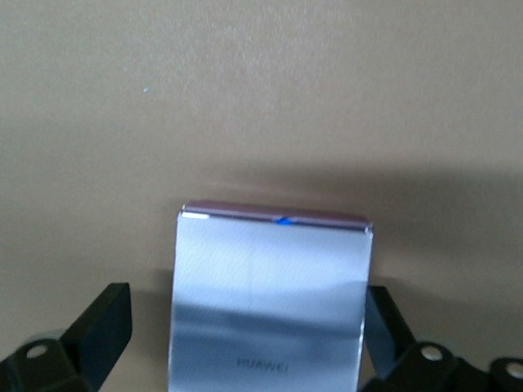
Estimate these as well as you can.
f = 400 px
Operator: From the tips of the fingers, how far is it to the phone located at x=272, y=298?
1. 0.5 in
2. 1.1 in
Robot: 1. 0.5 in
